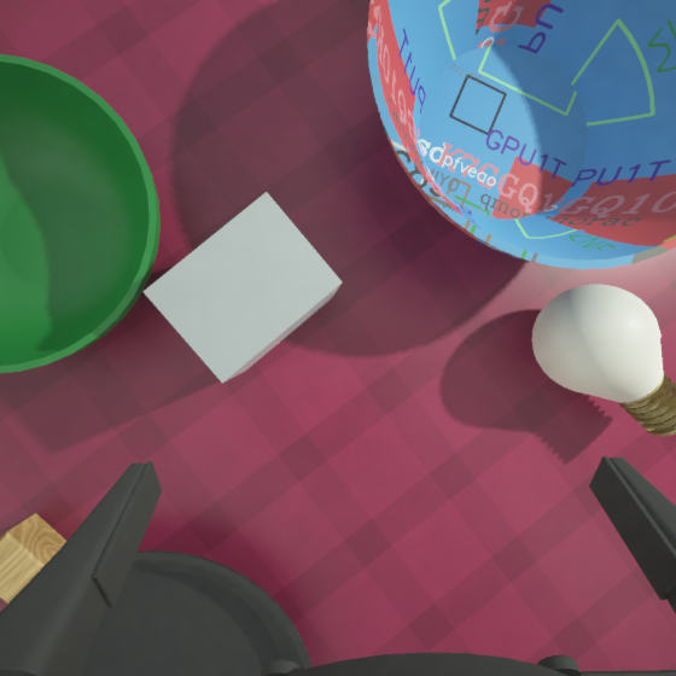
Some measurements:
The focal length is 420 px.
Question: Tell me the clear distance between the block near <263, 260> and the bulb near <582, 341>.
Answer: 10cm

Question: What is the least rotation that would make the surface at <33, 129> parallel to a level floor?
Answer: 47 degrees

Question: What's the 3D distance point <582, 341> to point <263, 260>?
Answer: 15cm

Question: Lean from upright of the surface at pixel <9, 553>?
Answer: 90 degrees

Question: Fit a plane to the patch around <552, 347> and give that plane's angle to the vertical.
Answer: 16 degrees

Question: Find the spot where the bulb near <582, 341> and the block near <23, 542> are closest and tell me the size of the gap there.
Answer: 26cm

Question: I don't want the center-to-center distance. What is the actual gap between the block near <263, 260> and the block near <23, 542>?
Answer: 13cm

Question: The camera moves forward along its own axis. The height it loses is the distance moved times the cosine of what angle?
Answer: 5 degrees

